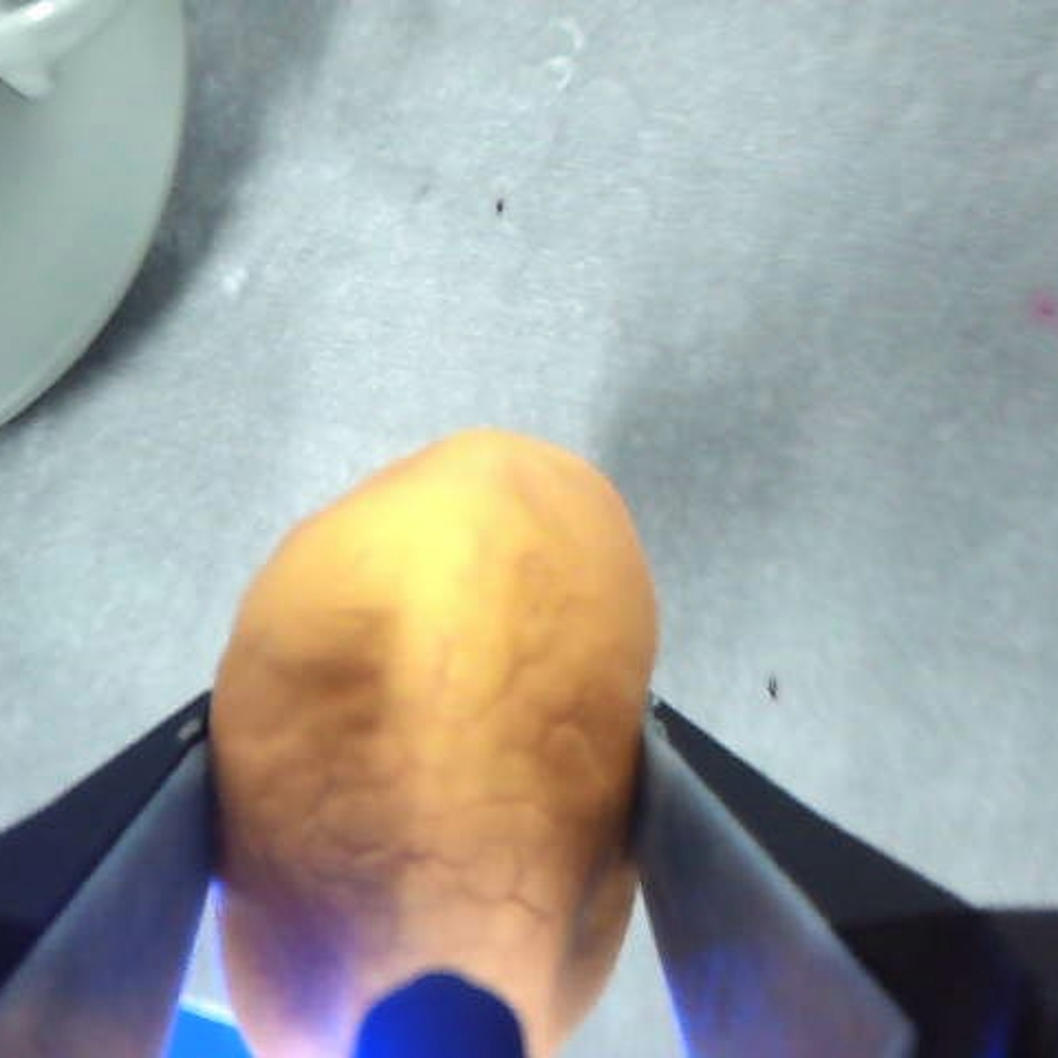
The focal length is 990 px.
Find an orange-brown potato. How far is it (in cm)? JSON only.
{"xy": [435, 673], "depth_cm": 9.7}
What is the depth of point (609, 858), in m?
0.11
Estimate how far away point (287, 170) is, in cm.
31.9
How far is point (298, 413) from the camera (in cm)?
31.0
